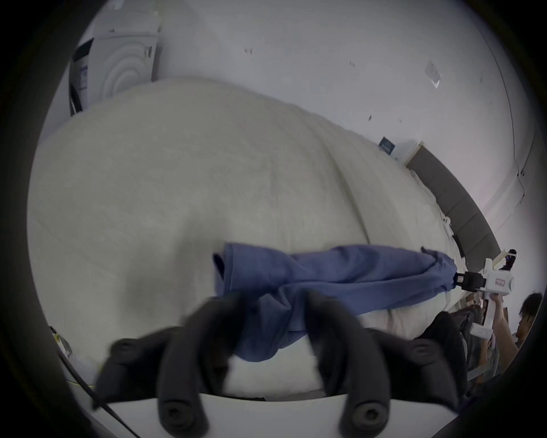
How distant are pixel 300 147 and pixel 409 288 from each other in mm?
366

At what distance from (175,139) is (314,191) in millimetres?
259

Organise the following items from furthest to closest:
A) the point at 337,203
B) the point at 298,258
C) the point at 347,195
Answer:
the point at 347,195 → the point at 337,203 → the point at 298,258

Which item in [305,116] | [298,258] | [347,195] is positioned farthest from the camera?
[305,116]

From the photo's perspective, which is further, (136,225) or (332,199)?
(332,199)

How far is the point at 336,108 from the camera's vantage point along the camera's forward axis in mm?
919

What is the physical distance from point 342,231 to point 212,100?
515mm

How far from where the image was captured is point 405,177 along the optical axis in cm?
76.9

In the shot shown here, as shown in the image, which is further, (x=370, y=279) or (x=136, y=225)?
(x=370, y=279)

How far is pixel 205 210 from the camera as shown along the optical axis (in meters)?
0.172

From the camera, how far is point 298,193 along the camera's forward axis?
9.78 inches

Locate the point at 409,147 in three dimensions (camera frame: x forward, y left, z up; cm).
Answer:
(107.7, -128.3, 68.5)

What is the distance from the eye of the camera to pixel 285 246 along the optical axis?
183mm

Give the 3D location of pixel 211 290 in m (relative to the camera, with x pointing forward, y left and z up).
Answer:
(0.128, 0.055, -0.063)

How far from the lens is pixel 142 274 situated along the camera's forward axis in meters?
0.109

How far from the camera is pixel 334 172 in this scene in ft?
1.142

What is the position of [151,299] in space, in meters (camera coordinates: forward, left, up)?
(0.101, 0.105, -0.068)

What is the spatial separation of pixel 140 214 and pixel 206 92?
57.6 centimetres

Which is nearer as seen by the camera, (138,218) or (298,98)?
(138,218)

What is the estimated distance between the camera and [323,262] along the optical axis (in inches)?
6.53

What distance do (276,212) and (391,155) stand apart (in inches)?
61.65

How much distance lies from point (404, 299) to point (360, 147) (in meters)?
0.736

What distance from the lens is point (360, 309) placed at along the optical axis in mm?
160
